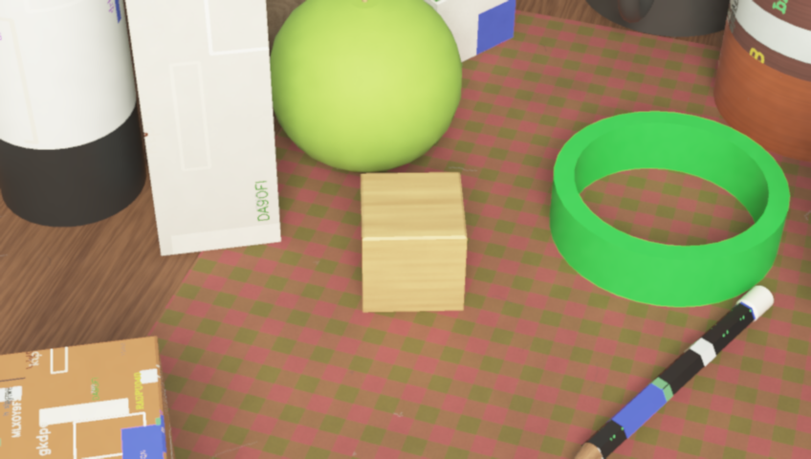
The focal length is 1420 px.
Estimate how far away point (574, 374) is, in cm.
51.1
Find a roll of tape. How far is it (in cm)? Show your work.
Location: (659, 263)
Opposite edges: (552, 186), (781, 231)
Size in the image = sqrt((781 - 552)^2 + (231 - 186)^2) = 233 px
Real size ≈ 8.8 cm
Depth = focal length * real size / size in the image = 1420 * 8.8 / 233 = 53.6 cm
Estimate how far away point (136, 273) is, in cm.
54.9
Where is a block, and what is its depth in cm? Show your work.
Location: (412, 242)
Opposite edges: (413, 173), (415, 310)
Size in the image = sqrt((415 - 413)^2 + (310 - 173)^2) = 137 px
Real size ≈ 5.2 cm
Depth = focal length * real size / size in the image = 1420 * 5.2 / 137 = 53.9 cm
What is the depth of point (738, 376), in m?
0.511
